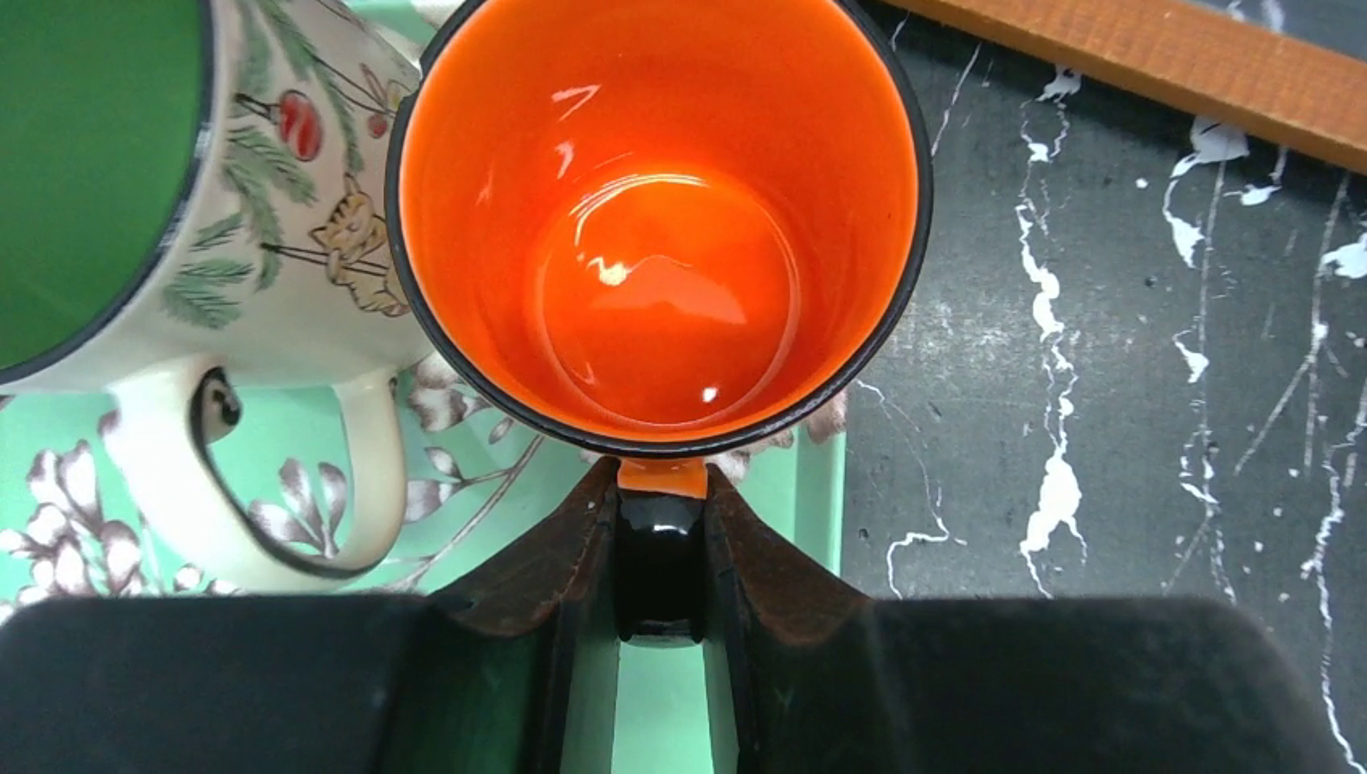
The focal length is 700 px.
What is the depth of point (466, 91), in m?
0.117
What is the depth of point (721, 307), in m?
0.146
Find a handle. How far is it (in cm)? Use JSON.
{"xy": [178, 402], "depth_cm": 12.3}
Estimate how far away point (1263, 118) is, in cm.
16.2
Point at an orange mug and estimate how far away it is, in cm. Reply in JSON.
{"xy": [656, 186], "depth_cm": 14.8}
